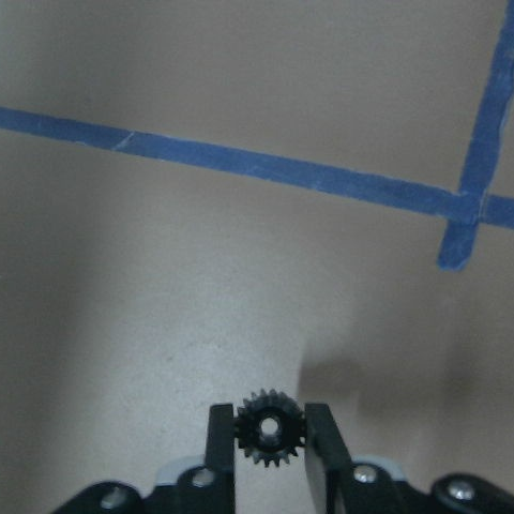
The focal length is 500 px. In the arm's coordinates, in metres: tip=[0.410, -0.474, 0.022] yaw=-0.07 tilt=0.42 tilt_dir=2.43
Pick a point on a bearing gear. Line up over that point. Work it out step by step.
Bearing gear: pixel (269, 423)
Going straight down, the gripper lands at: (269, 436)
Gap right in the picture ~ 0.000 m
Gap up in the picture ~ 0.004 m
Picture right, in the arm's axes = (cos(yaw), sin(yaw)) = (cos(-0.07), sin(-0.07)) = (0.998, -0.070)
Picture up, in the arm's axes = (-sin(yaw), cos(yaw)) = (0.070, 0.998)
Move = gap right * picture right + gap up * picture up = 0.000 * (0.998, -0.070) + 0.004 * (0.070, 0.998) = (0.000, 0.004) m
Goal = tip + move = (0.410, -0.474) + (0.000, 0.004) = (0.410, -0.470) m
Length of the move = sqrt(0.000**2 + 0.004**2) = 0.004 m
Lined up before the move (within 0.02 m)? 0.004 < 0.02, so yes
